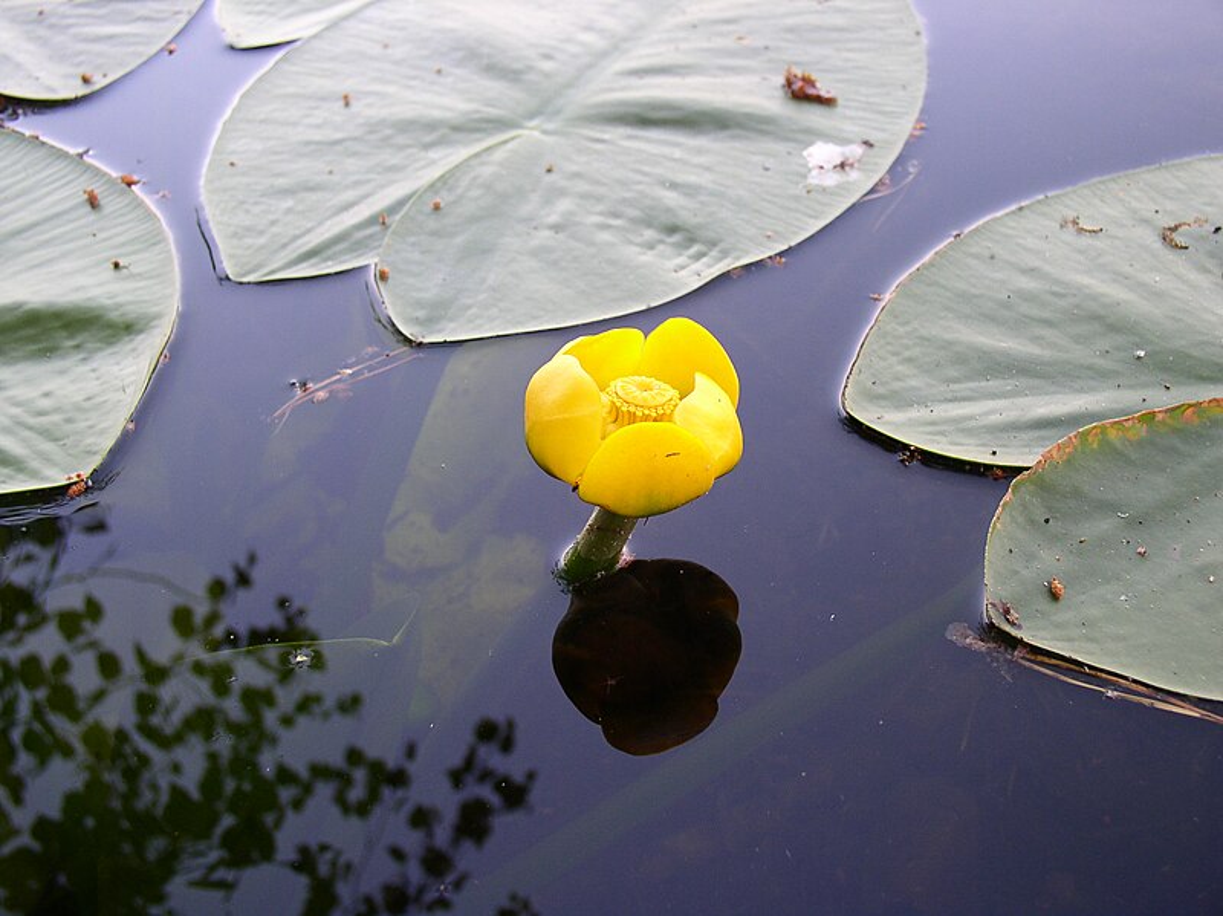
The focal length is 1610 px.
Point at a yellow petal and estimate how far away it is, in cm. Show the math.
Pixel: (647, 470)
Edges: (581, 483), (711, 459)
Span in pixels = √((711 - 581)² + (483 - 459)²) = 132 px
True span ≈ 2.9 cm
Depth = focal length · true span / span in pixels = 1610 · 2.9 / 132 = 35.4 cm
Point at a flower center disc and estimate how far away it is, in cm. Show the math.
Pixel: (641, 399)
Edges: (607, 399), (678, 399)
Span in pixels = 678 - 607 = 71 px
True span ≈ 1.6 cm
Depth = focal length · true span / span in pixels = 1610 · 1.6 / 71 = 36.3 cm
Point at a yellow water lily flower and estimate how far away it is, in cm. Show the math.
Pixel: (636, 416)
Edges: (526, 430), (737, 404)
Span in pixels = √((737 - 526)² + (430 - 404)²) = 213 px
True span ≈ 4.8 cm
Depth = focal length · true span / span in pixels = 1610 · 4.8 / 213 = 36.3 cm
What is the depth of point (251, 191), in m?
0.514
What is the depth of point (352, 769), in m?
0.386
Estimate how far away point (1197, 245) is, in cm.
47.2
